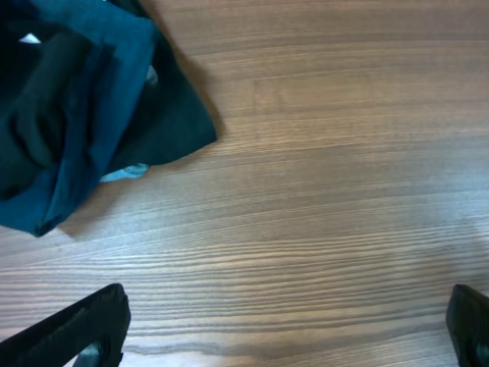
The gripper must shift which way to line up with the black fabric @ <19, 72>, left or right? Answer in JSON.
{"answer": "left"}
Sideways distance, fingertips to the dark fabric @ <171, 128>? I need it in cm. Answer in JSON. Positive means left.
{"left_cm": 14.2}
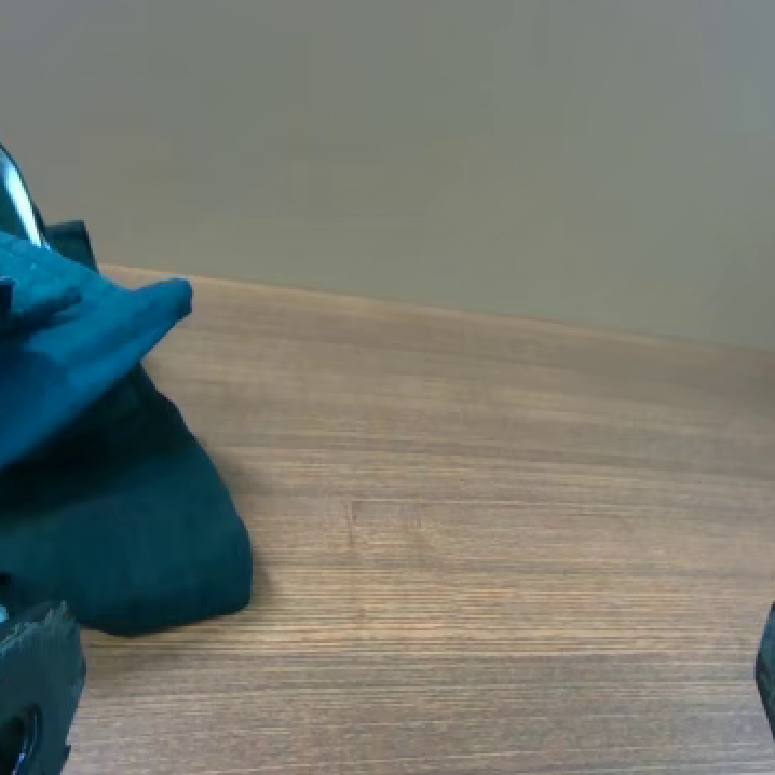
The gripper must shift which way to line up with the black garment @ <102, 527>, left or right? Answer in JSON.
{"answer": "left"}
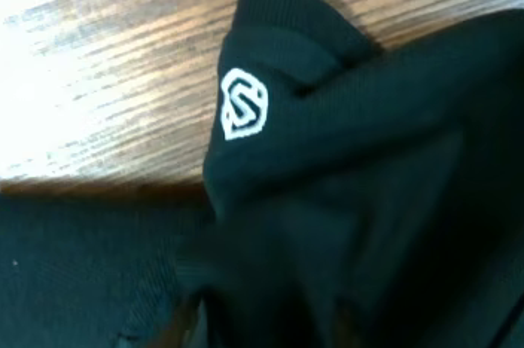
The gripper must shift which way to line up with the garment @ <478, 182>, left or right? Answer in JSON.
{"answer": "right"}
